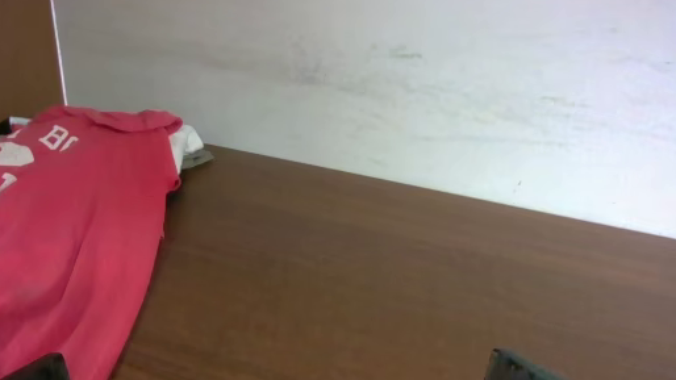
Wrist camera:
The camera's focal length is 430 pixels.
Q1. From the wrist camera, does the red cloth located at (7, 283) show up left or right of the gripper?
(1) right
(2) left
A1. 2

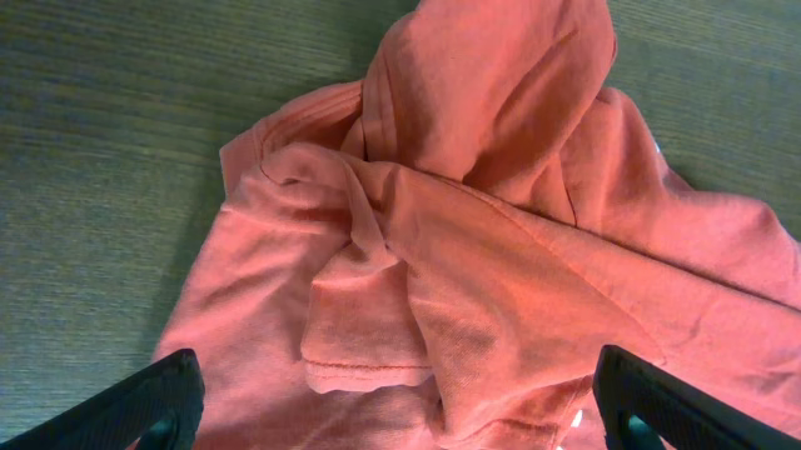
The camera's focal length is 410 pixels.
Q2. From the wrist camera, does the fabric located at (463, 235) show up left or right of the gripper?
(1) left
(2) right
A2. 2

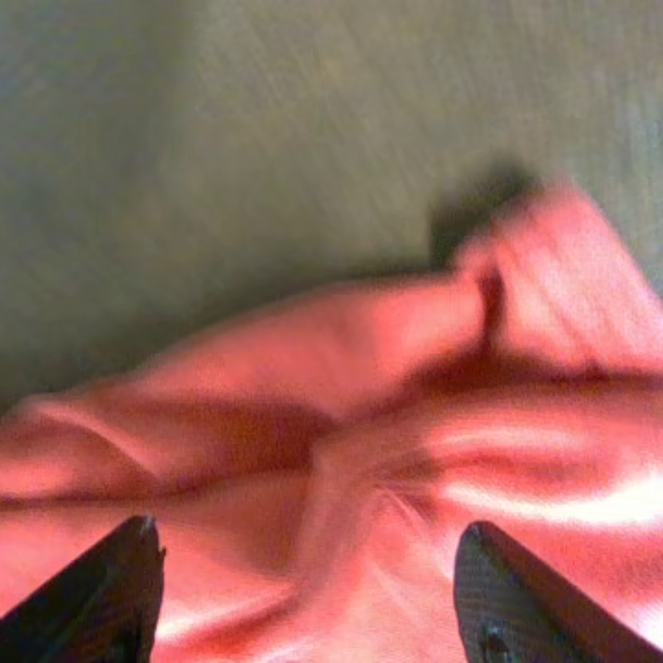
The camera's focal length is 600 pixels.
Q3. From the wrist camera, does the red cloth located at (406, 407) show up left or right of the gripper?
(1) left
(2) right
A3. 2

